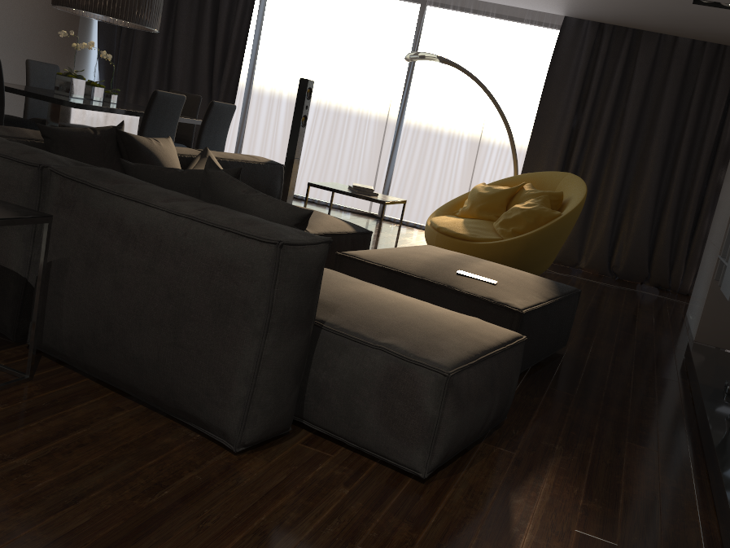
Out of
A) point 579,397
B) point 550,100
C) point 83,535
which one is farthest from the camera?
point 550,100

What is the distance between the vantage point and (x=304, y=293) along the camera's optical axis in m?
2.20

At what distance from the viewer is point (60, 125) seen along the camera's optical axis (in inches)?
226

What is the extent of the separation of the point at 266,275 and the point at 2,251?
46.7 inches

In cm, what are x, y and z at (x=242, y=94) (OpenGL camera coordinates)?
(-143, 212, -857)

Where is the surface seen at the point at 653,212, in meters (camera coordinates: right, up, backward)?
(2.97, 0.63, -7.14)

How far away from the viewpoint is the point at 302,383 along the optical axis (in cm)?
243

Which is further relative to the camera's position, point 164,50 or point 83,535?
point 164,50

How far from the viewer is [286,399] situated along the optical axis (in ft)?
7.50

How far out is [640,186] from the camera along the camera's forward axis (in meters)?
7.14

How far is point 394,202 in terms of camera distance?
16.6ft

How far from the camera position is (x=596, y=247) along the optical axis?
24.2ft

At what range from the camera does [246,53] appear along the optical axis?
8.56m

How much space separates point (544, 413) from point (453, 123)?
5.39 metres

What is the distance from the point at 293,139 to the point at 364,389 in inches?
132

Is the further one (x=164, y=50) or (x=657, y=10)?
(x=164, y=50)

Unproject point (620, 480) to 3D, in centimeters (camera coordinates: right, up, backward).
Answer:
(93, -75, -255)

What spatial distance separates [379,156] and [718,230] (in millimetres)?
3956

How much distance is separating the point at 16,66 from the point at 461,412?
7.41m

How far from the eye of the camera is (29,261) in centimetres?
270

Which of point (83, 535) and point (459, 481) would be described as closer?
point (83, 535)

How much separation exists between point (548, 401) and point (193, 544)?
1.93 m

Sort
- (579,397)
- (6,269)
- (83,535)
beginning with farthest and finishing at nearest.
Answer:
(579,397) → (6,269) → (83,535)
